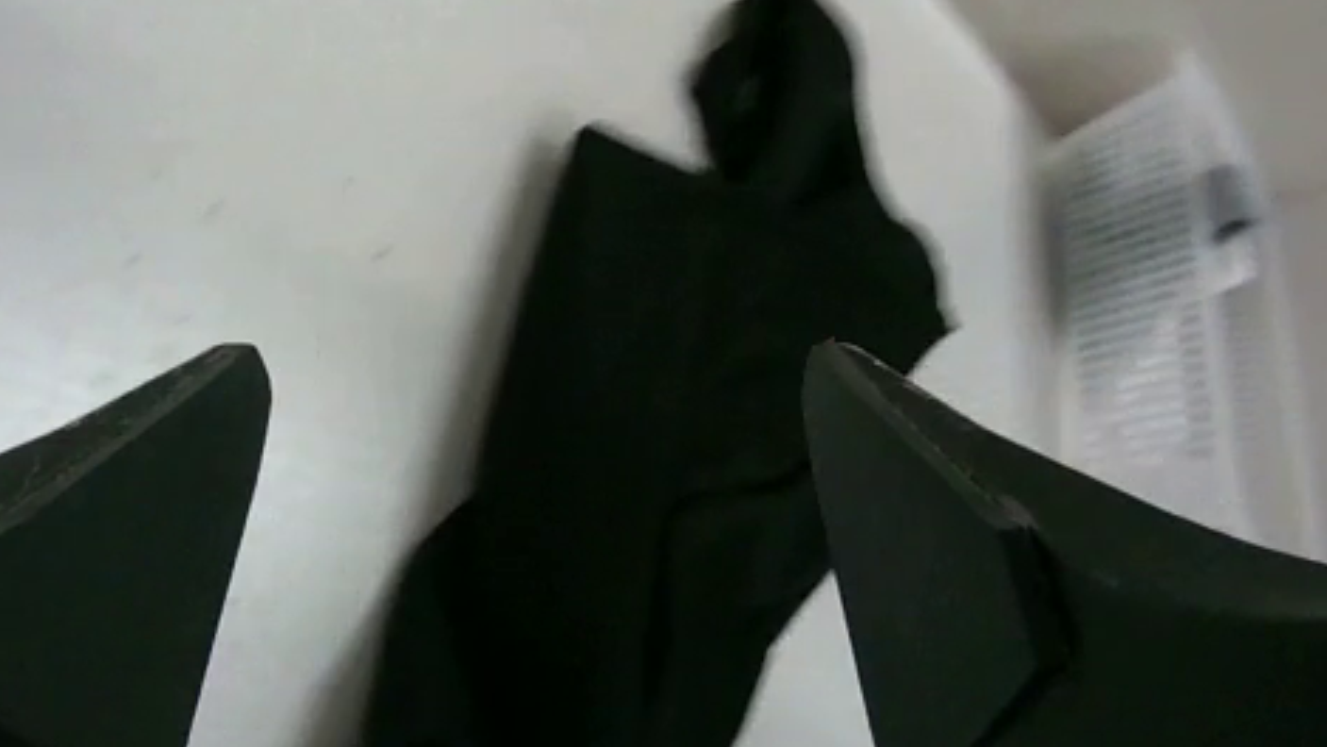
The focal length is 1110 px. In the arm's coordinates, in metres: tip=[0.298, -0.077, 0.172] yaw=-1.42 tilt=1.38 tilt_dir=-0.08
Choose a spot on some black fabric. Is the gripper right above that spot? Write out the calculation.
Black fabric: pixel (581, 629)
Going straight down, the gripper lands at: (26, 500)
Offset right in the picture ≈ 0.142 m
Offset up in the picture ≈ -0.023 m
Picture right, in the arm's axes = (cos(yaw), sin(yaw)) = (cos(-1.42), sin(-1.42)) = (0.150, -0.989)
Picture up, in the arm's axes = (-sin(yaw), cos(yaw)) = (0.989, 0.150)
Move = offset right × picture right + offset up × picture up = 0.142 × (0.150, -0.989) + (-0.023) × (0.989, 0.150) = (-0.001, -0.144) m
Goal = tip + move = (0.298, -0.077) + (-0.001, -0.144) = (0.297, -0.221) m
Length of the move = √((-0.001)² + (-0.144)²) = 0.144 m
Lined up (within 0.02 m)? 0.144 ≥ 0.02, so no
